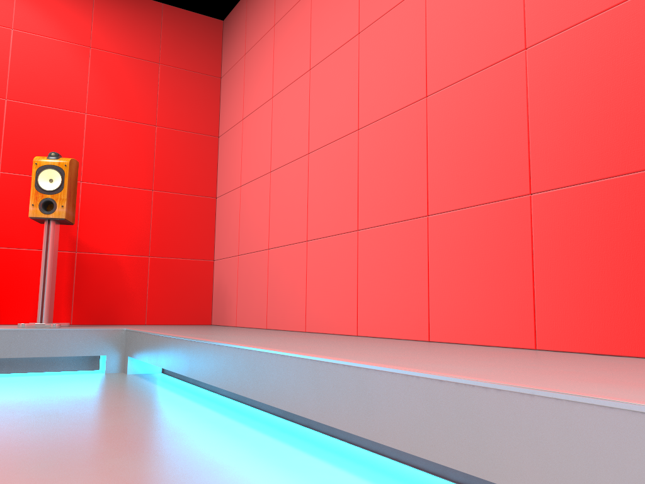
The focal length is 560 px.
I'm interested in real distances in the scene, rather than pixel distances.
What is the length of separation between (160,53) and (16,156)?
133 centimetres

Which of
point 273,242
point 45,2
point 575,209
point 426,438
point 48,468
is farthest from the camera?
point 45,2

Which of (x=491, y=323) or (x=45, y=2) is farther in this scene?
(x=45, y=2)

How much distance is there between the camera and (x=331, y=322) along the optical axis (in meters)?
2.82

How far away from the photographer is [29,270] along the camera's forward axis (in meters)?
3.72

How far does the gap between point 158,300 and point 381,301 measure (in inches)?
87.6

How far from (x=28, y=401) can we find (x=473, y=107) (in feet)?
6.72

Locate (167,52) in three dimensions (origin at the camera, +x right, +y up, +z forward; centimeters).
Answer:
(-121, 148, 436)

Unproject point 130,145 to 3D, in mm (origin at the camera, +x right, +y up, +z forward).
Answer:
(-1423, 717, 4145)

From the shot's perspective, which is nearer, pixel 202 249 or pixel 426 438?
pixel 426 438

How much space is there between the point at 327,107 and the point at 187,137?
1.74 meters

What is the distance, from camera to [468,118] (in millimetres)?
2096

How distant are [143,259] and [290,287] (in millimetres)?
1429

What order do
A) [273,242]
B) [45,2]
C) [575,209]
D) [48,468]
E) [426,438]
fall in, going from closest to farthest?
[426,438] < [48,468] < [575,209] < [273,242] < [45,2]

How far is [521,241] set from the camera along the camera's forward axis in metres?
1.84

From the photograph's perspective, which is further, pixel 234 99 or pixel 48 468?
pixel 234 99

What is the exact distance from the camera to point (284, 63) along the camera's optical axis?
3.54m

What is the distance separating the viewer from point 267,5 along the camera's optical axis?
3851 millimetres

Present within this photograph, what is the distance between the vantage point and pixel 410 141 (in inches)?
93.9

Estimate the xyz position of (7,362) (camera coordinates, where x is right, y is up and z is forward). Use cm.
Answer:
(-175, -67, 310)

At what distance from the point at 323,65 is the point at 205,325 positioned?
216cm

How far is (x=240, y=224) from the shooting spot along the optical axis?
13.0 ft

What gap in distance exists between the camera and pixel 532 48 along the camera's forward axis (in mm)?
1862
